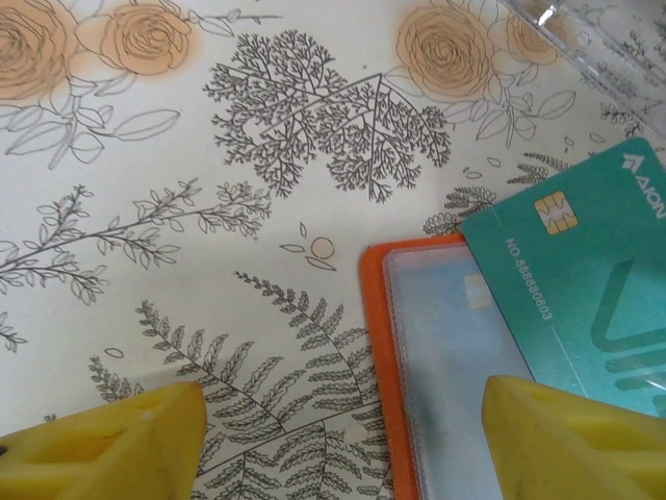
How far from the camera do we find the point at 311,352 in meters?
0.125

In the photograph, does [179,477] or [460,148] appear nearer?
[179,477]

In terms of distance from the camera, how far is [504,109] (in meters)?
0.153

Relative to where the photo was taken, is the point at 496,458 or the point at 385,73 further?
the point at 385,73

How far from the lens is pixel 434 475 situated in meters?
0.124

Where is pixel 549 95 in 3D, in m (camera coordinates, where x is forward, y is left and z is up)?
(0.159, -0.084, 0.061)

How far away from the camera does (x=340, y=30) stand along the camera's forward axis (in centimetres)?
14.7

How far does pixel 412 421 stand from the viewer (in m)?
0.124

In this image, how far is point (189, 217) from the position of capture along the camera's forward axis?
0.126 metres

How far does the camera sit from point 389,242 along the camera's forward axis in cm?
13.4

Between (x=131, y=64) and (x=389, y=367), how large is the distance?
5.03 inches

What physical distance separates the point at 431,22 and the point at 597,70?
0.073 m

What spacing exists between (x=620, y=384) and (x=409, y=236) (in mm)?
75

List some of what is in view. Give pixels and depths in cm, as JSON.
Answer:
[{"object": "teal card", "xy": [583, 280], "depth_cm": 11.4}]

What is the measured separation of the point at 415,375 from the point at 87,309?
0.326 ft

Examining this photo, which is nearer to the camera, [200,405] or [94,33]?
[200,405]

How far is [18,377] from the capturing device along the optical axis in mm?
110

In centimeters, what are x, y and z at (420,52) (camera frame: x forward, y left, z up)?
(15.1, -3.2, 7.4)
